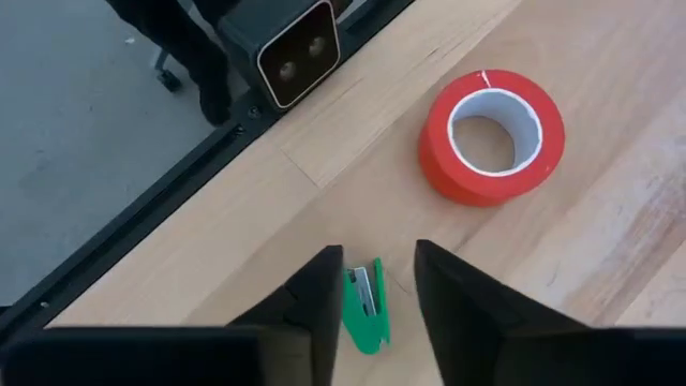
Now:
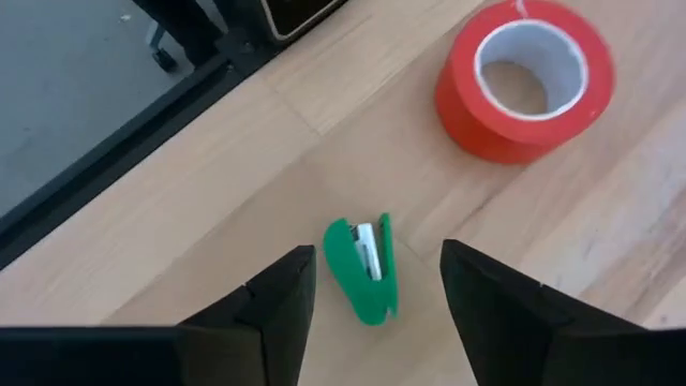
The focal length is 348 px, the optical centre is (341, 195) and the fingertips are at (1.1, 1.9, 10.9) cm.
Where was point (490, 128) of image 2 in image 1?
[460, 184]
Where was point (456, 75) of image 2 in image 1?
[432, 139]
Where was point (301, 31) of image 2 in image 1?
[298, 100]
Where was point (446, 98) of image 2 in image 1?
[425, 156]
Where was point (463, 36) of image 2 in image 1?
[438, 103]
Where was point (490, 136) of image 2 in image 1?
[461, 189]
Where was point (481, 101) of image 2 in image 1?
[453, 161]
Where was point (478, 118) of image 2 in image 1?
[450, 176]
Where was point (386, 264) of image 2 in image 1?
[379, 301]
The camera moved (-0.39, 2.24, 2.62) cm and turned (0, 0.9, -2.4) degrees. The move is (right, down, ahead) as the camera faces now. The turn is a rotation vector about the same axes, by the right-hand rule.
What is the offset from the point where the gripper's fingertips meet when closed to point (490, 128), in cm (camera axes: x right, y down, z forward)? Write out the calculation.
Same point in image 1: (460, 184)
Lens distortion: small
With the camera's turn undone = (460, 184) rotated by (0, -0.9, 2.4) degrees = (454, 189)
Shift in y = 189 − 128 = 61 px
Pixels from centre = 189 − 195 = -6 px
Depth = (focal length × move down − pixels from centre × move ahead) / shift = (348 × 2.24 − (-6) × 2.62) / 61 = (779.52 − (-15.72)) / 61 = 795.24 / 61 = 13.0 cm
Right of the camera = (x − centre x) × depth / focal length = (490 − 341) × 13.0 / 348 = 5.6 cm
Down from the camera = (y − centre y) × depth / focal length = (128 − 195) × 13.0 / 348 = -2.5 cm
From the fingertips = (right, down, depth) − fingertips = (5.6, -2.5, 13.0) − (1.1, 1.9, 10.9) = (4.5, -4.4, 2.1) cm
Between the fingers? no
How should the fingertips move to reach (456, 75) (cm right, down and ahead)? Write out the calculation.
Same point in image 1: (432, 139)
Lens distortion: small
With the camera's turn undone = (432, 139) rotated by (0, -0.9, 2.4) degrees = (428, 143)
Shift in y = 143 − 75 = 68 px
Pixels from centre = 143 − 195 = -52 px
Depth = (focal length × move down − pixels from centre × move ahead) / shift = (348 × 2.24 − (-52) × 2.62) / 68 = (779.52 − (-136.24)) / 68 = 915.76 / 68 = 13.5 cm
Right of the camera = (x − centre x) × depth / focal length = (456 − 341) × 13.5 / 348 = 4.5 cm
Down from the camera = (y − centre y) × depth / focal length = (75 − 195) × 13.5 / 348 = -4.7 cm
From the fingertips = (right, down, depth) − fingertips = (4.5, -4.7, 13.5) − (1.1, 1.9, 10.9) = (3.4, -6.6, 2.6) cm
Between the fingers? no
